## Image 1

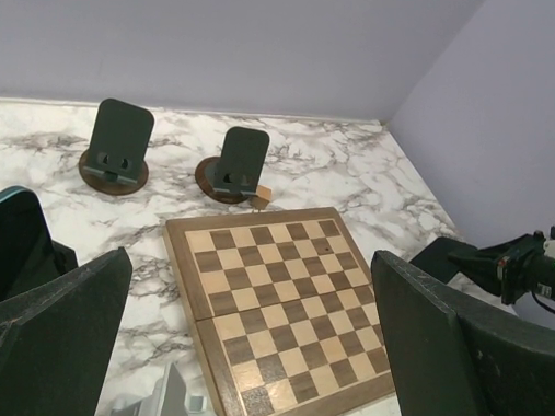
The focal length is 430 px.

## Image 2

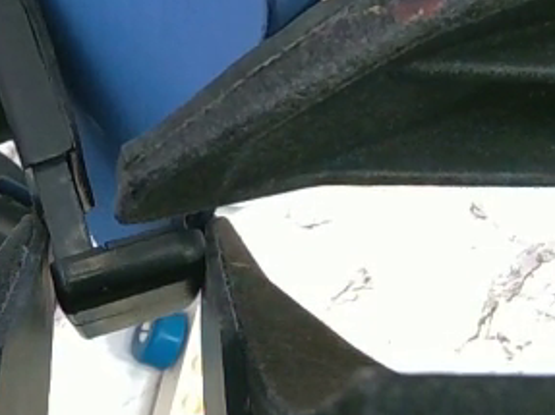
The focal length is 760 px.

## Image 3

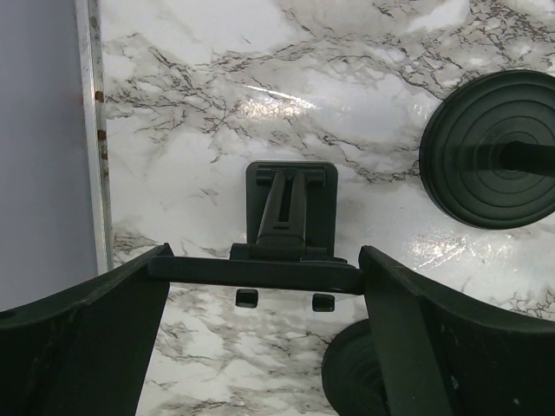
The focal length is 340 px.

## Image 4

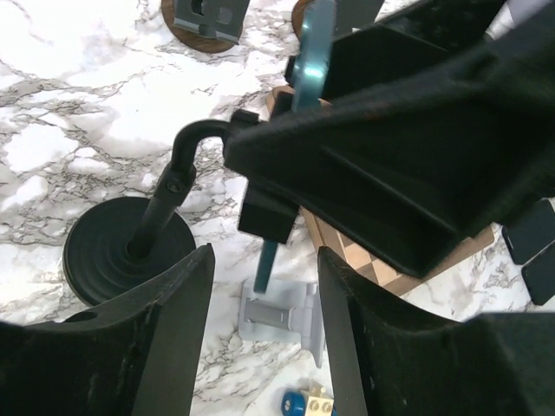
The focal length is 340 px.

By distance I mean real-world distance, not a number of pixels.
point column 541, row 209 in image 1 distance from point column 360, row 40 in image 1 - 44.7 centimeters
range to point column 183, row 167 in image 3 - 27.3 centimeters
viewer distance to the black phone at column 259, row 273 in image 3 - 10.2 centimeters
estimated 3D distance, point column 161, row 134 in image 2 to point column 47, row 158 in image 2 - 4.3 centimeters
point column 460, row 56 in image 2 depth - 8.8 centimeters
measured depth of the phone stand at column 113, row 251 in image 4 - 30.3 centimeters
